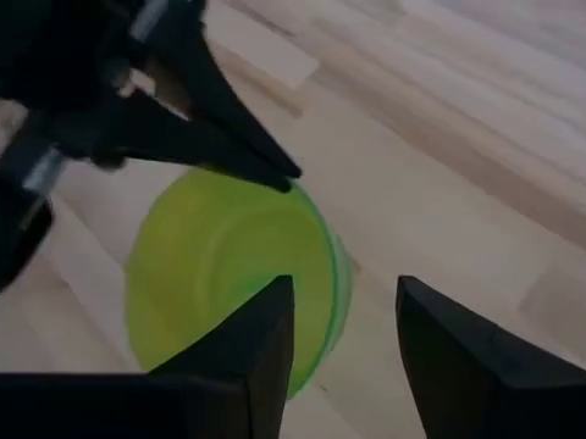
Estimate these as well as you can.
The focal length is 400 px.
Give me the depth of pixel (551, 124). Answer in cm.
31.9 cm
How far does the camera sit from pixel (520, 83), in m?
0.337 m
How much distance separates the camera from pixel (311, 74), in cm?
38.8 cm
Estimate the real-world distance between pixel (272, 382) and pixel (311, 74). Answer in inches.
14.1 in
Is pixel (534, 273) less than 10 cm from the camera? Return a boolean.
false
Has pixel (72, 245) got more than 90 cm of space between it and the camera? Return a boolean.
false
